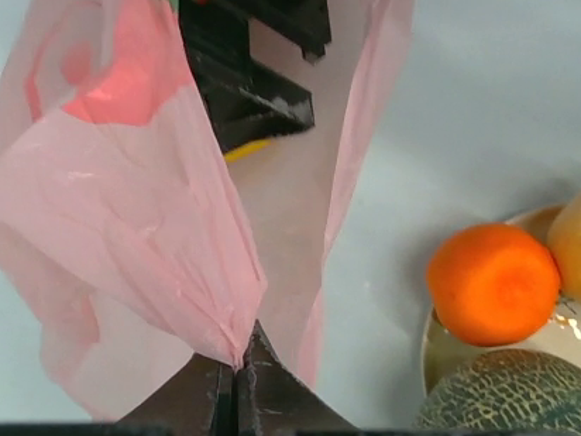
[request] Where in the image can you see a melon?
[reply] [540, 412]
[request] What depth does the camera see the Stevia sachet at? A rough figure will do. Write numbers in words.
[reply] Not in the image
